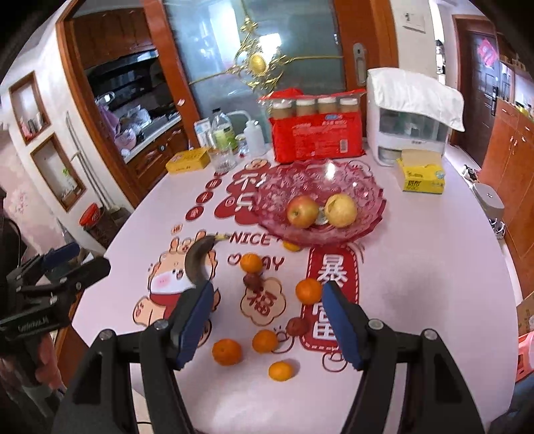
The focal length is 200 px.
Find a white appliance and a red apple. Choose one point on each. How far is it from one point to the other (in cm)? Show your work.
White appliance: pixel (410, 117), depth ~ 38.7 cm
Red apple: pixel (302, 211), depth ~ 38.5 cm
Gap across the image ~ 41.7 cm
Depth gap = 38.7 - 38.5 = 0.2 cm
Distance = sqrt(gap across the image**2 + depth gap**2) = sqrt(41.7**2 + 0.2**2) = 41.7 cm
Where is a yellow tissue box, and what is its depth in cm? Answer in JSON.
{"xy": [422, 175], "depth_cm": 39.6}
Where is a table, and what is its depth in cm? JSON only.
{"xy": [434, 267], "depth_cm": 29.4}
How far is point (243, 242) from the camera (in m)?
0.43
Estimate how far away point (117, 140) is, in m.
1.09
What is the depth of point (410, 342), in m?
0.06
